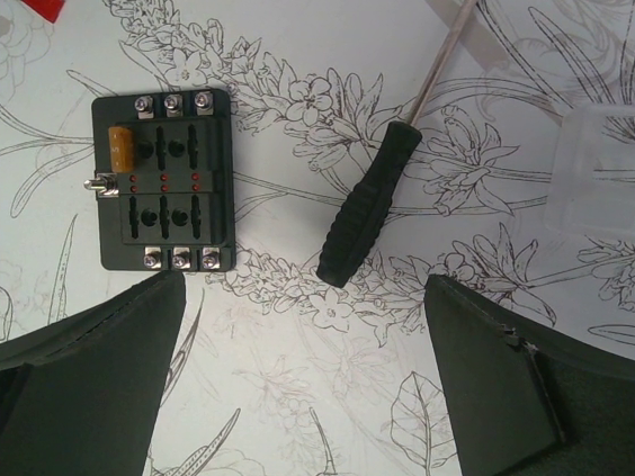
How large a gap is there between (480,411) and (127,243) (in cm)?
16.2

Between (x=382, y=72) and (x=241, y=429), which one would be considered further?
(x=241, y=429)

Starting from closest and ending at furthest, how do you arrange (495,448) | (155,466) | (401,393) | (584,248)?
(495,448)
(584,248)
(401,393)
(155,466)

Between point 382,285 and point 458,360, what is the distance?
0.08 m

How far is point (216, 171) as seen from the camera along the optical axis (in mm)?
193

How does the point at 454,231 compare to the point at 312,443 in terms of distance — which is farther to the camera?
the point at 312,443

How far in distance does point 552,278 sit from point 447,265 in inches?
1.72

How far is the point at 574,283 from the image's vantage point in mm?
188

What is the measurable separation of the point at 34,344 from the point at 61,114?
0.18m

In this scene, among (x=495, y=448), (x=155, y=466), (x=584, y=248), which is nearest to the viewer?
(x=495, y=448)

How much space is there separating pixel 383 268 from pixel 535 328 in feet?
0.34

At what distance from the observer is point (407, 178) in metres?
0.20

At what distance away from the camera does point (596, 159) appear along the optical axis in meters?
0.18

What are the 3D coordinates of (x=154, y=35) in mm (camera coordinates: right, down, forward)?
(-78, -97, 208)

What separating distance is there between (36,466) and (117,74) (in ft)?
0.64

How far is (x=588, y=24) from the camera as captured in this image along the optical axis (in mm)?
175

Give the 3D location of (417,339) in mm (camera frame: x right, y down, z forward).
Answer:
(45, 46, 202)

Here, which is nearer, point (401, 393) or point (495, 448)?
point (495, 448)

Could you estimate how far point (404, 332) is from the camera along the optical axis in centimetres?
20.3

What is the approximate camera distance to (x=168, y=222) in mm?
197

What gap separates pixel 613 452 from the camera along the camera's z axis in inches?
2.51

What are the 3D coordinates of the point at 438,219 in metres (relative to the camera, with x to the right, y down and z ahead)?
(0.053, -0.008, 0.194)

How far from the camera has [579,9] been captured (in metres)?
0.17
